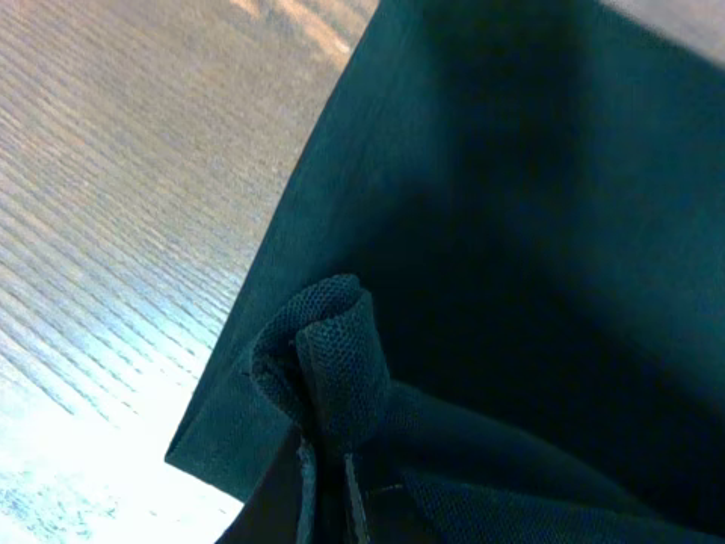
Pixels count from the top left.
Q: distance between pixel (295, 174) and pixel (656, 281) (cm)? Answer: roughly 16.0 centimeters
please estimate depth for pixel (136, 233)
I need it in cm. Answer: I'd estimate 19.6 centimeters.
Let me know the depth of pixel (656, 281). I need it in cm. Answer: About 21.6 centimeters.
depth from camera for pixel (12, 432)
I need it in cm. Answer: Around 18.8 centimeters.
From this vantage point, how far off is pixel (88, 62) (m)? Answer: 0.197 meters from the camera.
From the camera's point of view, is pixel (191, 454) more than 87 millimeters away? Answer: Yes
